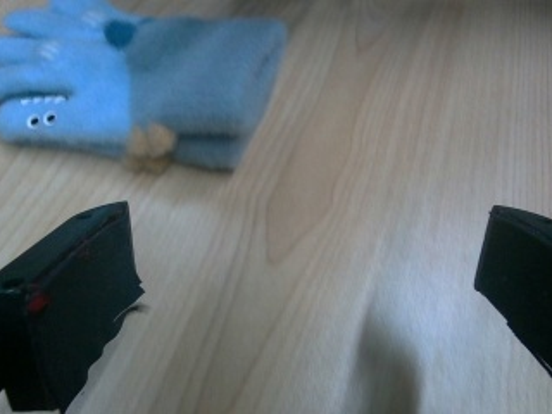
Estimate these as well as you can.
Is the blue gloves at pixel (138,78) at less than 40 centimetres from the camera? yes
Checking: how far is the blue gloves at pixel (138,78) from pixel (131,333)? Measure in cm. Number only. 9.5
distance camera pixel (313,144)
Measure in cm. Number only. 16.1
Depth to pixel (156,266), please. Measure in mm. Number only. 127
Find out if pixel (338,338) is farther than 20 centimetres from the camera no
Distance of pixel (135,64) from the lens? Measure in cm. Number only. 14.8
